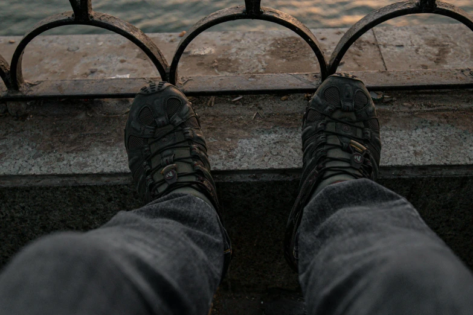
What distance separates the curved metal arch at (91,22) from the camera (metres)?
Approx. 0.788 metres
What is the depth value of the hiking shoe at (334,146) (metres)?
Approx. 0.818 metres
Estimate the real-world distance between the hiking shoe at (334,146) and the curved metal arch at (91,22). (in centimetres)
Approx. 37.0 centimetres
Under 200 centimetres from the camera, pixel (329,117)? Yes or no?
Yes
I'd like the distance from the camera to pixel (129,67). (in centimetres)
Approx. 102.5 centimetres
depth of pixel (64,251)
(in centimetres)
Approx. 54.0 centimetres
